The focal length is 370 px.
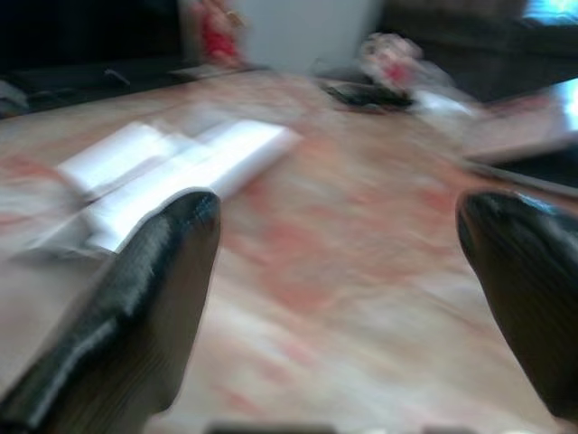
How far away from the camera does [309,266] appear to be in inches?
11.59

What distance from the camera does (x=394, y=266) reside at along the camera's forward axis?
29.9 centimetres

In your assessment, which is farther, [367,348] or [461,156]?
[461,156]

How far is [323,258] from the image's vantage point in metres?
0.305

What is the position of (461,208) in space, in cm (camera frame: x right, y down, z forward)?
(4.8, -0.1, 9.9)

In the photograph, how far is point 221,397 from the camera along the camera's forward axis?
0.195 m

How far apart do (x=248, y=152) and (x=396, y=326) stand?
0.249 meters

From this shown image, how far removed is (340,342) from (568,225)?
0.182 meters

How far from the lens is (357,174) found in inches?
17.92

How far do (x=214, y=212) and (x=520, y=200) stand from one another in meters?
0.071

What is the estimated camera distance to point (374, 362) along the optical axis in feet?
0.716

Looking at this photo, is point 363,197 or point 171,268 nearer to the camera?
point 171,268

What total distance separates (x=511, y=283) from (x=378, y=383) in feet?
0.505

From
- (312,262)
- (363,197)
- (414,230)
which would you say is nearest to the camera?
(312,262)

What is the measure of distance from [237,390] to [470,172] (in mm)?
416

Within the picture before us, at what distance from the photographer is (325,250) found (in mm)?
314

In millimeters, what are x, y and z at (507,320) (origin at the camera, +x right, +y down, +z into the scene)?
(48, 24, 79)

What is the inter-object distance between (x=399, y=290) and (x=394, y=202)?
14.3 cm

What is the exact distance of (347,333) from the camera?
0.236 m

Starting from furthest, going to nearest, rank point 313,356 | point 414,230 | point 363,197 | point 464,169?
point 464,169, point 363,197, point 414,230, point 313,356

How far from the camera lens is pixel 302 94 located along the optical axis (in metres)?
0.867

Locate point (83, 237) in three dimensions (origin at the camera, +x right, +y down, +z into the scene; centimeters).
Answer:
(-14.9, 1.9, 27.2)
